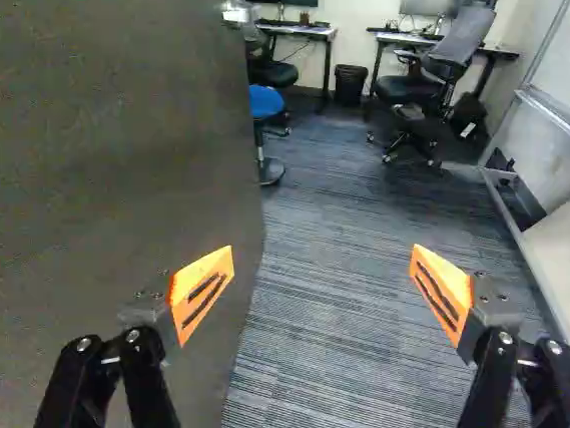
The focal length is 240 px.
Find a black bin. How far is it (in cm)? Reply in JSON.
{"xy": [350, 83], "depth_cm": 273.8}
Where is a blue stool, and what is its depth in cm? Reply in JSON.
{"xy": [264, 103], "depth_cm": 129.7}
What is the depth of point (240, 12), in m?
0.548
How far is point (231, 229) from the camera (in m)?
0.686
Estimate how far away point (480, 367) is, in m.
0.092
